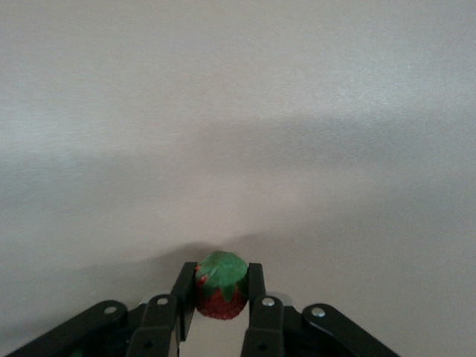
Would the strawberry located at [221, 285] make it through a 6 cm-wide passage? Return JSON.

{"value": true}

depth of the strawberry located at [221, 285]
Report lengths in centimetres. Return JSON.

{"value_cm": 13.7}

